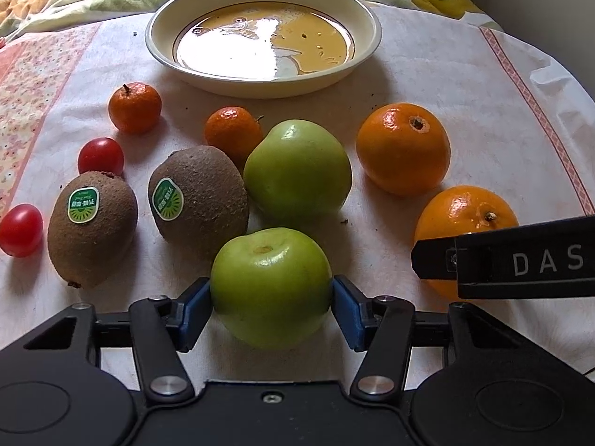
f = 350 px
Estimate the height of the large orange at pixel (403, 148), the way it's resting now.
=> 4.4 centimeters
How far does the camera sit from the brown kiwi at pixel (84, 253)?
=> 15.9 centimeters
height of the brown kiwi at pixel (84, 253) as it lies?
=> 3.7 centimeters
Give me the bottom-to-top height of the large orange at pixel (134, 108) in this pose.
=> 3.0 centimeters
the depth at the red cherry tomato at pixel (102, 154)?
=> 20.2 centimeters
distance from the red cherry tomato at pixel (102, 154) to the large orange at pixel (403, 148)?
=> 18.0 centimeters
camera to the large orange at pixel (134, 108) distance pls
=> 22.2 centimeters
